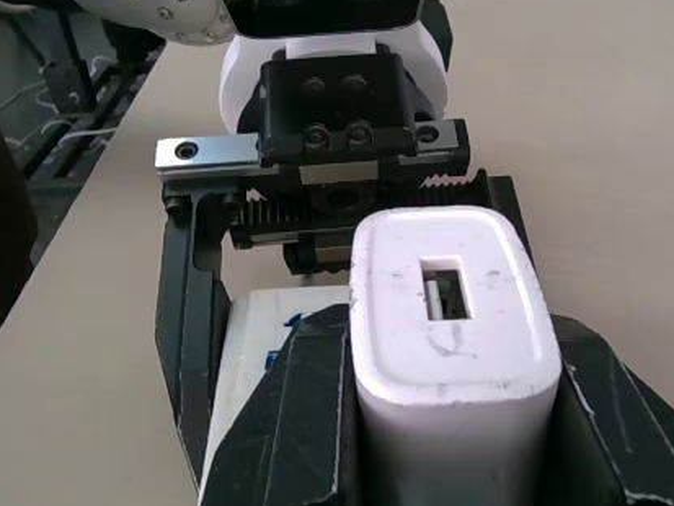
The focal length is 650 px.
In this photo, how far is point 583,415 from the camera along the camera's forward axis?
64mm

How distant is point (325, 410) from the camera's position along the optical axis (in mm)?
66

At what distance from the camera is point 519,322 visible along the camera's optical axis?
0.07 metres

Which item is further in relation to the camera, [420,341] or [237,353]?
[237,353]

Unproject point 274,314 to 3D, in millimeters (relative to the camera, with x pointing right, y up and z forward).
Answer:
(-13, -13, 141)

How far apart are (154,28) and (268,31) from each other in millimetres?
116

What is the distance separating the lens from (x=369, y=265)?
3.35 inches

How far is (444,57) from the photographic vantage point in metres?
0.19

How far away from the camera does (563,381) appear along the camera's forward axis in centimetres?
7.0

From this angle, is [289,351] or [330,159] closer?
[289,351]

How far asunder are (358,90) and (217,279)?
5.5 centimetres

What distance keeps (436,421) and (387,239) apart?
0.101 feet

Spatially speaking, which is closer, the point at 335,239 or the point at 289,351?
the point at 289,351

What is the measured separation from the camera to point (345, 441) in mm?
62

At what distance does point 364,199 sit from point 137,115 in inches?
10.78

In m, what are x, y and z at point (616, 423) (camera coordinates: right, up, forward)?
(0.028, -0.017, 0.062)

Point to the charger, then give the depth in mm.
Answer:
[451,368], 69 mm

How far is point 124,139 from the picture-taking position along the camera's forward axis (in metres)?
0.37
